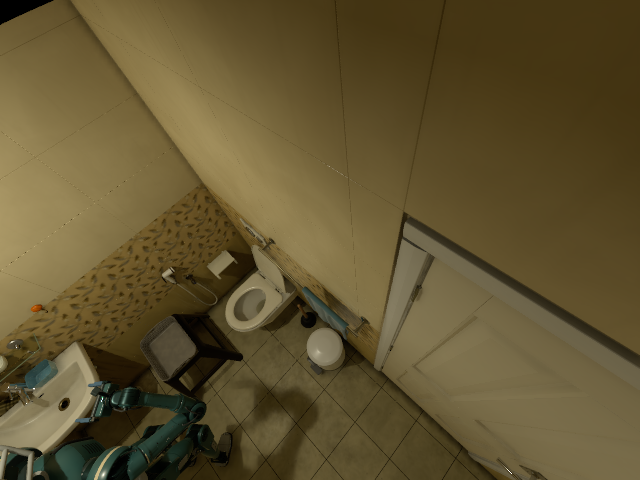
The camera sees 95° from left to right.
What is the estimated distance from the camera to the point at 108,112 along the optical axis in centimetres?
125.5

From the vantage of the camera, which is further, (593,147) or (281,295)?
(281,295)

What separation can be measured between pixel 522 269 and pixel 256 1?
0.47 metres

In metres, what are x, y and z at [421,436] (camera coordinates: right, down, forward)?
(0.689, 1.333, 1.985)

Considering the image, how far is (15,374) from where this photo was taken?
63.80 inches

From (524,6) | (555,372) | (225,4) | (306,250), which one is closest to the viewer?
(524,6)

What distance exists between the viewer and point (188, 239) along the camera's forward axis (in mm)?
1989

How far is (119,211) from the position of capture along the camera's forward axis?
153.2cm

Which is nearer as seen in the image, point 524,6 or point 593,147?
point 524,6

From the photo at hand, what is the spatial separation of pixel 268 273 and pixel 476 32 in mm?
2056

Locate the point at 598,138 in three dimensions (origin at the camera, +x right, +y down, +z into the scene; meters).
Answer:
(0.202, -0.074, 0.212)

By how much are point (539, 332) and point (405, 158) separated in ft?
1.11

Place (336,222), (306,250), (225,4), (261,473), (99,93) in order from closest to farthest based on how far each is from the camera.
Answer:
(225,4) < (336,222) < (306,250) < (99,93) < (261,473)

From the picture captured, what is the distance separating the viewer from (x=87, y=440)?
1196 mm

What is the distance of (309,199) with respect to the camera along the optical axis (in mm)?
715

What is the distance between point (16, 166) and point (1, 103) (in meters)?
0.24

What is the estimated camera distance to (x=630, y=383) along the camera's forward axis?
36.1 cm

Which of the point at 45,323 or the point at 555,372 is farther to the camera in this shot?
the point at 45,323

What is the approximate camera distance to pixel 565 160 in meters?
0.24

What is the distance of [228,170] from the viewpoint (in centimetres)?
110.7

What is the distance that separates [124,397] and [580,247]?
1.38 m

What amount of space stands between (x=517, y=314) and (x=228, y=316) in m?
2.01

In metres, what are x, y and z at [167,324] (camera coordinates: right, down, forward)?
(-1.088, 0.603, 2.087)
